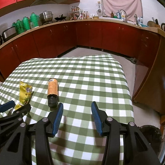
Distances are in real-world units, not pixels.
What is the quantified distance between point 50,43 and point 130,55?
1602 mm

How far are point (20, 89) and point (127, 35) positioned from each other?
1683 millimetres

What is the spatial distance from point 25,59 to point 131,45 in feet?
6.263

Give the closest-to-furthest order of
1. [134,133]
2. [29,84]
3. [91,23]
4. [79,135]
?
1. [134,133]
2. [79,135]
3. [29,84]
4. [91,23]

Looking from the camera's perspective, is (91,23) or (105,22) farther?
(91,23)

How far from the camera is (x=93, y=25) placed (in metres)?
1.321

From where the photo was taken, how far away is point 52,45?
1248 mm

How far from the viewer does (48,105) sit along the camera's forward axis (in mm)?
135

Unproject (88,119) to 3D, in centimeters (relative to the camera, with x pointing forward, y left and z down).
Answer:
(12.8, -1.2, 6.6)

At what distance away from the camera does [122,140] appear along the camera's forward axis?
9.2cm

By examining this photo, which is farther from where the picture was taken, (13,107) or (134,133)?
(13,107)

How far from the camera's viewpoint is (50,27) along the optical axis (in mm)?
1031

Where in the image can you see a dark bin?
(152, 133)

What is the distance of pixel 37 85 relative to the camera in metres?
0.199

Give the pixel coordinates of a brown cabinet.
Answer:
[158, 78]

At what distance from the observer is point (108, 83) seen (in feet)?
0.617

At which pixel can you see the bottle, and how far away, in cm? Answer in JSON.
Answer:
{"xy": [52, 91], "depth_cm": 15.0}

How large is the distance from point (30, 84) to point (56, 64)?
0.397 feet

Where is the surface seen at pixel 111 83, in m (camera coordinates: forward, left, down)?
(0.188, -0.073, 0.002)

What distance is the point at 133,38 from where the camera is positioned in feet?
3.572
